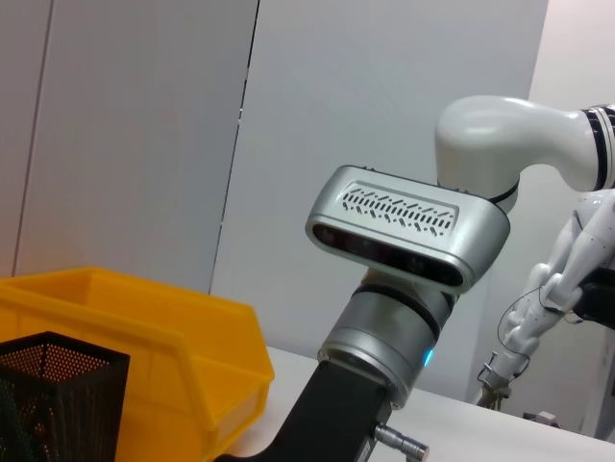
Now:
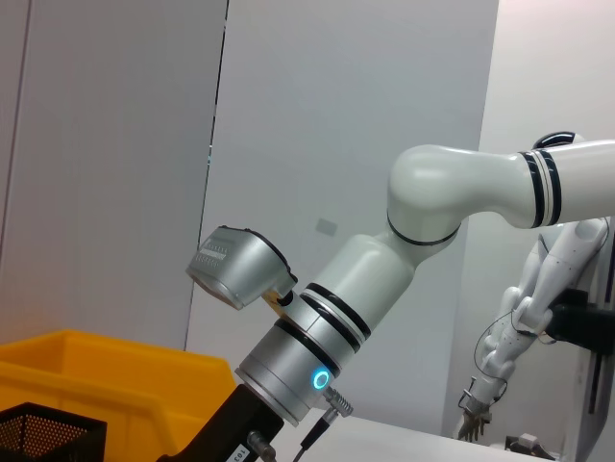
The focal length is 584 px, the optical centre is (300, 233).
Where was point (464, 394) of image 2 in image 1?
[484, 367]
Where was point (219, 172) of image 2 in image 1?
[251, 120]
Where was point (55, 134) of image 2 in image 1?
[86, 61]
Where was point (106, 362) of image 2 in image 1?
[130, 301]
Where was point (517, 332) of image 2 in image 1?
[544, 309]
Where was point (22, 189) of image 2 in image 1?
[51, 115]
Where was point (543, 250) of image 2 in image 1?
[577, 227]
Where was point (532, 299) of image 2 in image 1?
[562, 276]
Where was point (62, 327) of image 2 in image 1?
[87, 264]
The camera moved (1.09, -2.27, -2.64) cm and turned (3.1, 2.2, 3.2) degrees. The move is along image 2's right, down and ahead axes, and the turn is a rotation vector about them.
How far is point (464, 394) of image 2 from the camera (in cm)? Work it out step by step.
Match in image 1: (484, 367)
Lens distortion: small
With the camera's turn undone = (484, 367) rotated by (-3.1, -2.2, -3.2) degrees = (470, 389)
Shift in x = 470 − 464 = 6 px, too small to triangulate
Depth ≈ 202.7 cm
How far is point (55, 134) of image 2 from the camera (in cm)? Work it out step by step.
Match in image 1: (86, 61)
Lens distortion: small
With the camera's turn undone = (86, 61) rotated by (-3.1, -2.2, -3.2) degrees = (55, 105)
Shift in y = 105 − 134 = -29 px
Pixels from centre = 105 − 233 = -128 px
Depth = (focal length × move down − pixels from centre × move ahead) / shift = (584 × (-2.27) − (-128) × (-2.64)) / (-29) = (-1325.68 − 337.92) / (-29) = -1663.6 / (-29) = 57.4 cm
